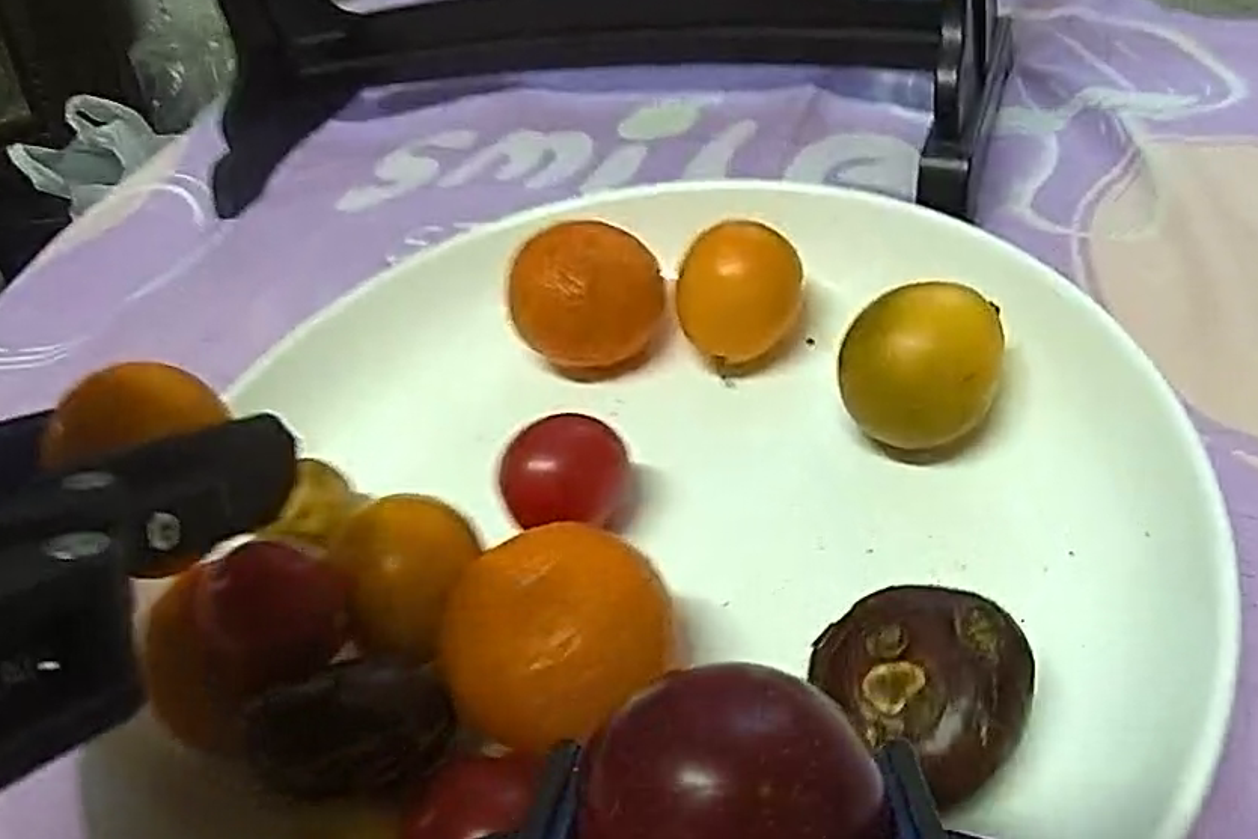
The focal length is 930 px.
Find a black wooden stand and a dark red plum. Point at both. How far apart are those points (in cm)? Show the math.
Black wooden stand: at (580, 26), depth ≈ 34.7 cm
Dark red plum: at (731, 824), depth ≈ 9.1 cm
Difference in the image plane ≈ 25.3 cm
Depth difference = 34.7 - 9.1 = 25.6 cm
Total distance = √(difference in the image plane² + depth difference²) = √(25.3² + 25.6²) = 36.0 cm
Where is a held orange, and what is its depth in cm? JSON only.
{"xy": [136, 410], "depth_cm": 12.8}
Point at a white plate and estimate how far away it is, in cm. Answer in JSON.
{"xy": [1123, 470], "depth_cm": 19.0}
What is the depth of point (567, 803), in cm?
10.2
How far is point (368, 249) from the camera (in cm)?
31.6
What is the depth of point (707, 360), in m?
0.254
